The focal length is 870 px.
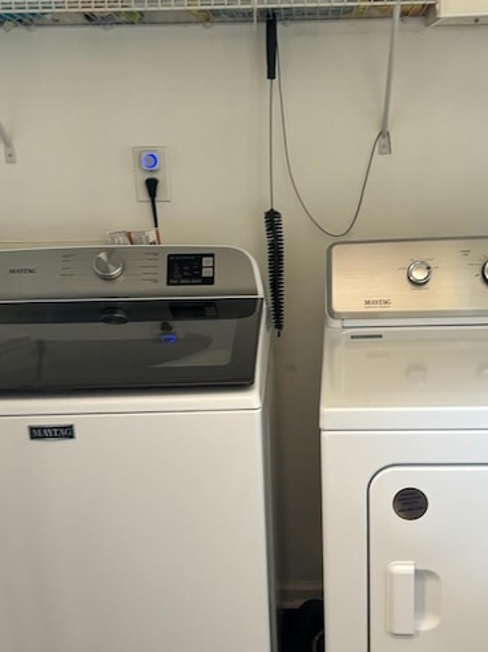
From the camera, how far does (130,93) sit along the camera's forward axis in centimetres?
212

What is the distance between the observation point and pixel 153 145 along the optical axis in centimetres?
215

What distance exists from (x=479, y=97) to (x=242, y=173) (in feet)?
1.93

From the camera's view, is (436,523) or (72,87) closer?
(436,523)

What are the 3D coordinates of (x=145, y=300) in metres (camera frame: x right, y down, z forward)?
(-0.22, -0.06, 1.97)

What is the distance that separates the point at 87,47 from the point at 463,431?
1294mm

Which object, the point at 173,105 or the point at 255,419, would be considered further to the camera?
the point at 173,105

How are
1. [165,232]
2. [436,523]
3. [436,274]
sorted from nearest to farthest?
[436,523] → [436,274] → [165,232]

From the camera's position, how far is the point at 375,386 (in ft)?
4.90

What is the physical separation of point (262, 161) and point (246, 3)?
47 cm

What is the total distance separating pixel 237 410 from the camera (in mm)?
1480

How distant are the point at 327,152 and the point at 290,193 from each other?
0.44 feet

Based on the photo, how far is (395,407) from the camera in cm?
140

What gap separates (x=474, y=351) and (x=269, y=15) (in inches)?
35.0

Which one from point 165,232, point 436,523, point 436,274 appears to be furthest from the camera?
point 165,232

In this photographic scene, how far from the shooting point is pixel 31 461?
1527 mm

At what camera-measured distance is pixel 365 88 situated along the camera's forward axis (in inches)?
81.4

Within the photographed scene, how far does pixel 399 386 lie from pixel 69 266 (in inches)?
34.1

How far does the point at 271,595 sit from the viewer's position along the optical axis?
1.72 metres

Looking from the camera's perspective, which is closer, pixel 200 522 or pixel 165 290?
pixel 200 522

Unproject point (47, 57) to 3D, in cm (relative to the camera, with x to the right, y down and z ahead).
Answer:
(-45, -61, 211)

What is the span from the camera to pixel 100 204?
219 cm

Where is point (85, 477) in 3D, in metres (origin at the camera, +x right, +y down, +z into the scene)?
(-0.28, 0.26, 1.53)
